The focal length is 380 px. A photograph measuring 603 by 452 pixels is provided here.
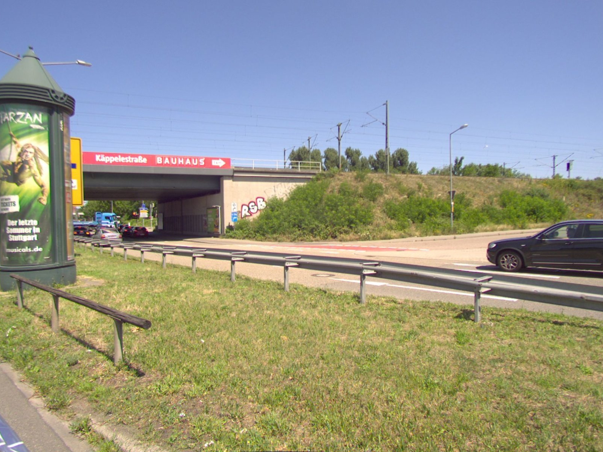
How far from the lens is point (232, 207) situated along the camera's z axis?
1422 inches

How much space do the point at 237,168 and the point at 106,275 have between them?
29.1 m

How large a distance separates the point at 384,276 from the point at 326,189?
30.7 metres

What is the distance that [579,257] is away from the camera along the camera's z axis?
11.4 meters

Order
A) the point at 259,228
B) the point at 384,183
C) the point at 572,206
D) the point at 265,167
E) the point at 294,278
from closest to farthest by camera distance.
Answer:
the point at 294,278
the point at 259,228
the point at 265,167
the point at 384,183
the point at 572,206

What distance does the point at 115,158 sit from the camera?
32.5 meters

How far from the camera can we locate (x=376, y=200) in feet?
122

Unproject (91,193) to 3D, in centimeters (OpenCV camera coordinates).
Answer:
(-2207, -333, 3854)

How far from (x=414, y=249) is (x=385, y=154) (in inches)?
900

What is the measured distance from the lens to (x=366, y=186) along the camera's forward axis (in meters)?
37.4

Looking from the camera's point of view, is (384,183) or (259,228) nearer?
(259,228)

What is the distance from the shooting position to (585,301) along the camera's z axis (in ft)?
16.6

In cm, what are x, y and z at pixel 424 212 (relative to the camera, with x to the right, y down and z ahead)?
(1133, -125, 3532)

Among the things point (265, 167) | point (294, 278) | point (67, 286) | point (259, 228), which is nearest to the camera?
point (67, 286)

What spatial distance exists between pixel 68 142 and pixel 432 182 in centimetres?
4314

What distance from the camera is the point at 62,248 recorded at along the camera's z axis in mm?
8359

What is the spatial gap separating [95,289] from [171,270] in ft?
13.3

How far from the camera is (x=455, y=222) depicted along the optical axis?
121 feet

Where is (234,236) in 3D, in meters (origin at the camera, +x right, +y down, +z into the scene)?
(-6.34, 1.00, 35.35)

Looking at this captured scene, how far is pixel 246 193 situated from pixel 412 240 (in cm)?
1698

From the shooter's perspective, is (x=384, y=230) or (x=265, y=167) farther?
(x=265, y=167)

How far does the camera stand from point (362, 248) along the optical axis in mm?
24916

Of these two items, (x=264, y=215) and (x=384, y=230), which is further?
(x=264, y=215)
